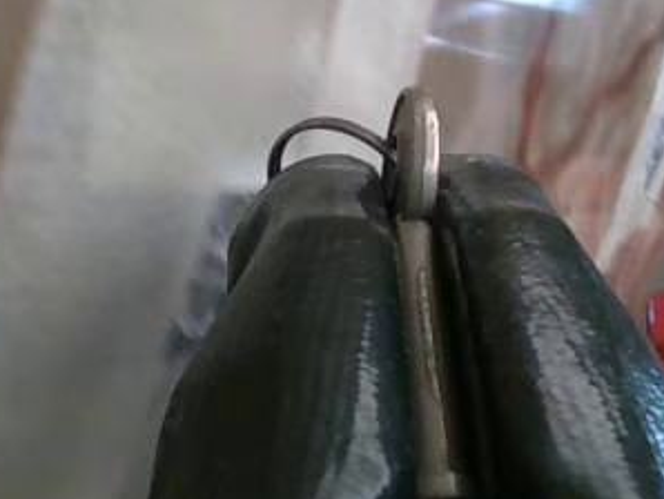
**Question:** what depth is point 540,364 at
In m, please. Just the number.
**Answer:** 0.062

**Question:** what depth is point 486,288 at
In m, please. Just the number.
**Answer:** 0.070

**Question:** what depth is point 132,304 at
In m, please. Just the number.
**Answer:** 0.116

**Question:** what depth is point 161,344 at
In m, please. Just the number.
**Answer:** 0.125

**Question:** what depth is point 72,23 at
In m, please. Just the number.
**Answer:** 0.089

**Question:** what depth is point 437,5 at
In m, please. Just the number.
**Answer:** 0.155

